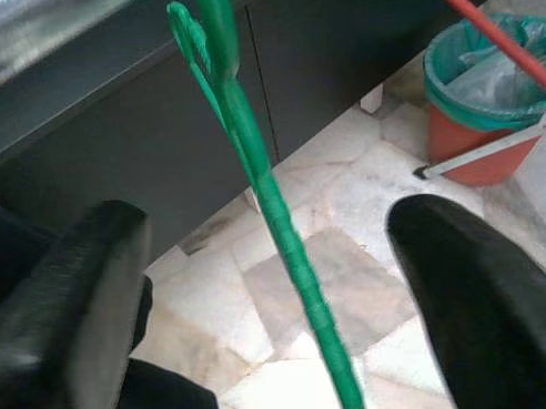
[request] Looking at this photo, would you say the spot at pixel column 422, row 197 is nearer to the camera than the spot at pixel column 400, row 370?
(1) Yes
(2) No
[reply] (1) Yes
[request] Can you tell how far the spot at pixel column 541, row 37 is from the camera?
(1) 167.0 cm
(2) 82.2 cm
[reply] (2) 82.2 cm
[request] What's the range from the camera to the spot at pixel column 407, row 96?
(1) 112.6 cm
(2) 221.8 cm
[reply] (1) 112.6 cm
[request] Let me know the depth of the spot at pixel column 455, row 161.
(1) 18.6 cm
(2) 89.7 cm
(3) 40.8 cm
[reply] (2) 89.7 cm
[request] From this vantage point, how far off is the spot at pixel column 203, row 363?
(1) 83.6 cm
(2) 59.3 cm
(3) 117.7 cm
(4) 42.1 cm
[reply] (1) 83.6 cm
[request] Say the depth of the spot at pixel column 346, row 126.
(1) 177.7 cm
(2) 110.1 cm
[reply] (2) 110.1 cm
